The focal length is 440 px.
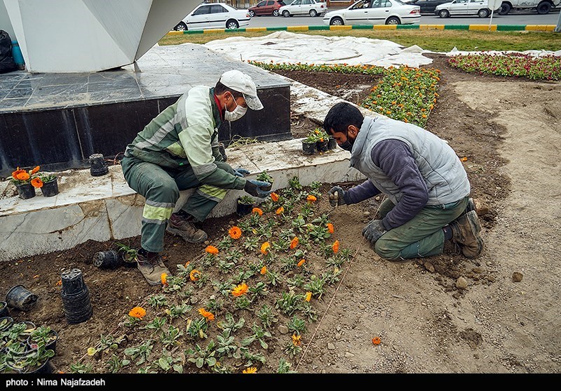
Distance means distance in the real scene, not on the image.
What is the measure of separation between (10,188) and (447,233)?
377 centimetres

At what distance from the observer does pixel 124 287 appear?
334cm

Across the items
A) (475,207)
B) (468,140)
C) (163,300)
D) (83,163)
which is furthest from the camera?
(468,140)

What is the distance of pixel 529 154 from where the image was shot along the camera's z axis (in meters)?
5.28

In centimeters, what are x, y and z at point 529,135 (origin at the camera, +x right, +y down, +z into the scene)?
(335, -81, 588)

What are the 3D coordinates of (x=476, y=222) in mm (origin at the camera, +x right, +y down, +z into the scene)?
(1502, 204, 3355)

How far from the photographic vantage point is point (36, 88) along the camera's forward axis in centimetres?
524

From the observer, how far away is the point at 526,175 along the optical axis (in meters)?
4.77

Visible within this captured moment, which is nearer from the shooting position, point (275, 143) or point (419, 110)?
point (275, 143)

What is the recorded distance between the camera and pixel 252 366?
97.6 inches

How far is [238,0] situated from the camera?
39562mm

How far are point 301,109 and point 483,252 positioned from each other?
368 centimetres

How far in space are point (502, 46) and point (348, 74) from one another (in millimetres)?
6189

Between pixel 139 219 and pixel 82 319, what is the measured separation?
43.1 inches

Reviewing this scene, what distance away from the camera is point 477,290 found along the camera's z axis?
313cm

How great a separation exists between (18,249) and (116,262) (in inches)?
33.0

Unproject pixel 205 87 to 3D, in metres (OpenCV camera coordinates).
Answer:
(-0.60, -0.87, 3.54)

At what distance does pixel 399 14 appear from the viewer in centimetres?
1895

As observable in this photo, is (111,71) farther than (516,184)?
Yes

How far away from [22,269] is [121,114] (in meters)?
1.82

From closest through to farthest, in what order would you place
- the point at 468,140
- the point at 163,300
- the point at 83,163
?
the point at 163,300 < the point at 83,163 < the point at 468,140

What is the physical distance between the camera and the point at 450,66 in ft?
32.6
